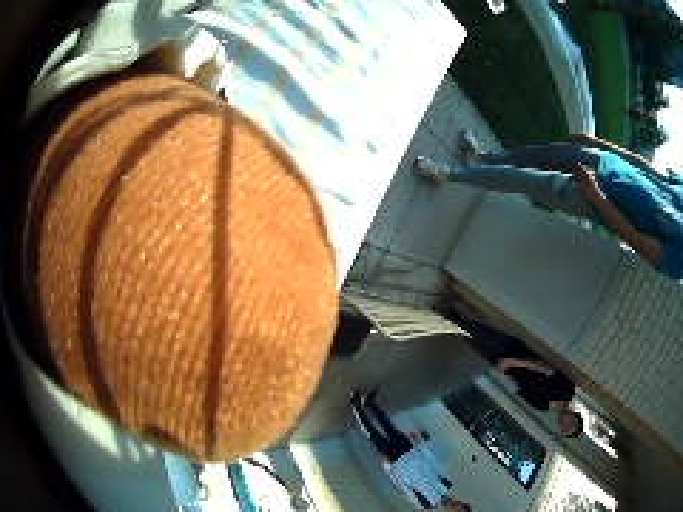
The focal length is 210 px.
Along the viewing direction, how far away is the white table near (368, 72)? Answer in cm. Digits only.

24.0

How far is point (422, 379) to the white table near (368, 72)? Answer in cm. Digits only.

331.9

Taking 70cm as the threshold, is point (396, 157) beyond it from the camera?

nope

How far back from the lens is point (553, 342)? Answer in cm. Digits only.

82.2

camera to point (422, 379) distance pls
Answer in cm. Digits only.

264.6

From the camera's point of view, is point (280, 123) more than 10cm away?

yep

